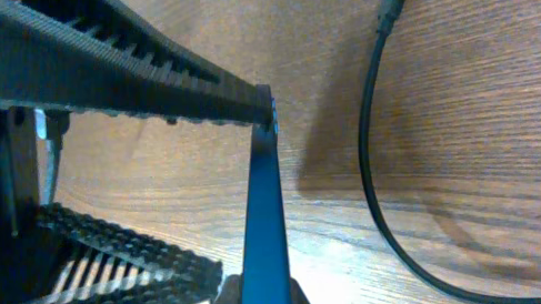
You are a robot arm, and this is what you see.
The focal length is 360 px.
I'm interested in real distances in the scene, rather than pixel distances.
What's the straight distance from the spot at 368,193 over to the spot at 96,107? -> Approximately 5.0 in.
what depth is the spot at 134,282 at -> That's 5.1 in.
The spot at 344,133 and the spot at 484,277: distance? -> About 3.4 in, straight-line.
Can you tell how far the spot at 368,193 is from the camera? -> Depth: 6.5 in.
What distance is the spot at 470,117 from the camera at? -> The camera is 5.6 in from the spot at 470,117.
I'm trying to tell which is farther from the camera, the spot at 344,133 or the spot at 96,107. -> It would be the spot at 344,133.
